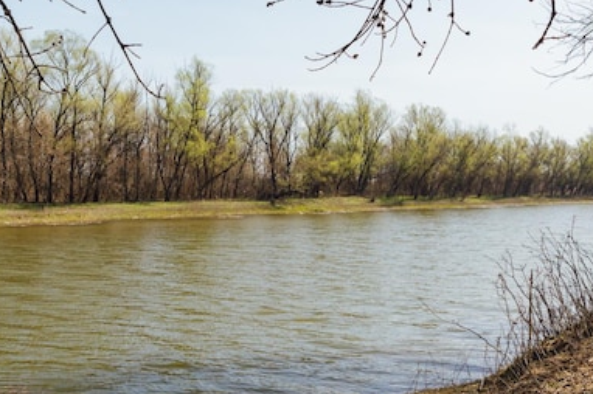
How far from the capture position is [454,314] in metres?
19.0

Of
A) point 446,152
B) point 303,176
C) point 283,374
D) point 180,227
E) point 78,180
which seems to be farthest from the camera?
point 446,152

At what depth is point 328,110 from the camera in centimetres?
7555

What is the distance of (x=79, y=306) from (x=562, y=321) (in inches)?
507

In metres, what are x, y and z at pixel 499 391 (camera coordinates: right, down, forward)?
(2.54, 2.46, 8.73)

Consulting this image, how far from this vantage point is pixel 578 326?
10.4 metres

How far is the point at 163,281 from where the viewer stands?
23.7 metres

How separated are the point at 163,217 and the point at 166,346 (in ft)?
128

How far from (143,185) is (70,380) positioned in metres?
52.8

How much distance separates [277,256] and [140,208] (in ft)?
85.7

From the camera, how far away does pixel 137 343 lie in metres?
15.2

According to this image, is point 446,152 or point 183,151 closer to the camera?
point 183,151

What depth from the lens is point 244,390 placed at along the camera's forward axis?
1187 cm

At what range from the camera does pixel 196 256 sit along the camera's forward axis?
3021 centimetres

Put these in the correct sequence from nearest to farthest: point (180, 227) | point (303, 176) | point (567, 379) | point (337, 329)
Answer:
point (567, 379)
point (337, 329)
point (180, 227)
point (303, 176)

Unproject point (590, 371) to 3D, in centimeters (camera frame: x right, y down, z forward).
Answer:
(329, 197, 791)

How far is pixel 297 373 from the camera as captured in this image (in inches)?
513

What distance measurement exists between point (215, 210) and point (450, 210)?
2768 cm

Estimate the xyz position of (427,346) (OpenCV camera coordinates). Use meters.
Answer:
(2.90, 3.34, 15.35)

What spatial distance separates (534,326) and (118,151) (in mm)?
53220

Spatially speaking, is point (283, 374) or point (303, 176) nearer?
point (283, 374)

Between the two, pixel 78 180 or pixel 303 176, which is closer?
pixel 78 180

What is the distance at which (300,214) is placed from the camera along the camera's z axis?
204 feet
